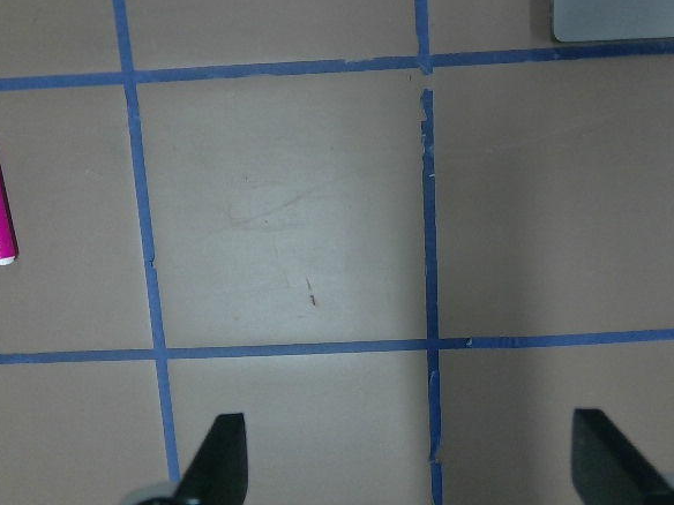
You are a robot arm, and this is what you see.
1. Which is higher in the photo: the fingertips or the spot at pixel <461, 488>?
In the photo, the fingertips appear higher than the spot at pixel <461, 488>.
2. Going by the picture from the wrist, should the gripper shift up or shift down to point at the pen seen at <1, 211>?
It's up.
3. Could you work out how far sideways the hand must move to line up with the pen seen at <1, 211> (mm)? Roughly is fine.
Probably 321 mm left.
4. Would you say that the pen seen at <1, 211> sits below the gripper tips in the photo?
No.
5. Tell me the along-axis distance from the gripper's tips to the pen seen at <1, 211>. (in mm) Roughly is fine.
294 mm.
